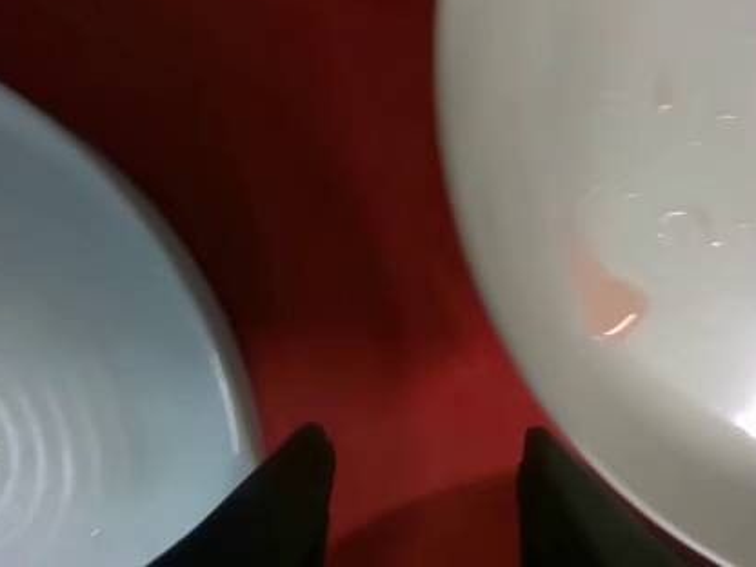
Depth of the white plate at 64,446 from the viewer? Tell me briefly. Looks like 5.4 inches.
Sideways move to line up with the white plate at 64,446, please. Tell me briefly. 3.3 inches to the left, approximately.
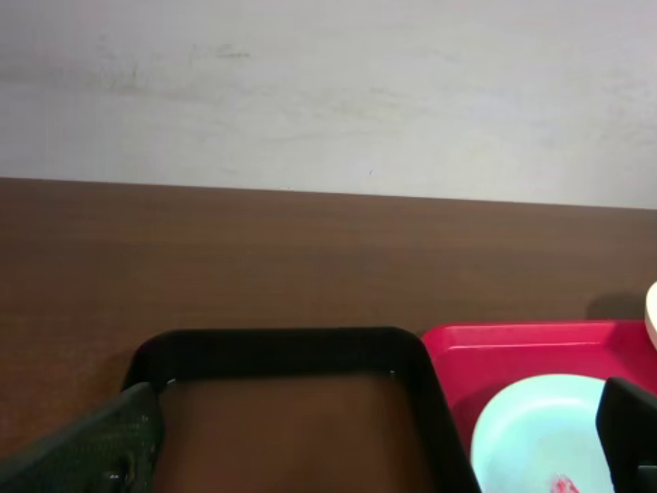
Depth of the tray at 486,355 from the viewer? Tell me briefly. Looks like 14.6 inches.
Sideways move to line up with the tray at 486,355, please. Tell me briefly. 3.4 inches to the right, approximately.
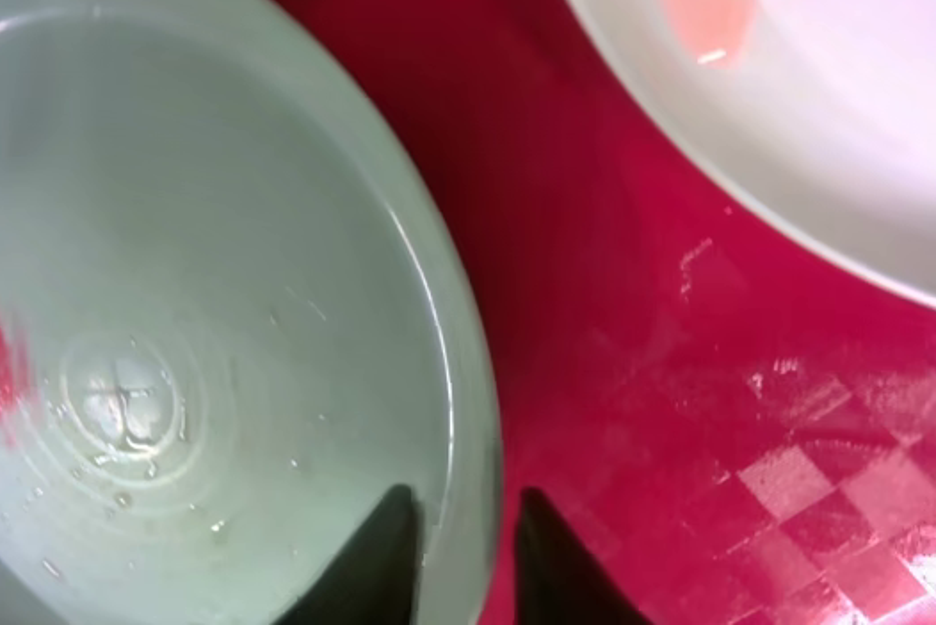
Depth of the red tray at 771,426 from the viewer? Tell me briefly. Looks like 4.1 inches.
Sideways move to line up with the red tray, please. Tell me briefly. 2.2 inches to the right, approximately.
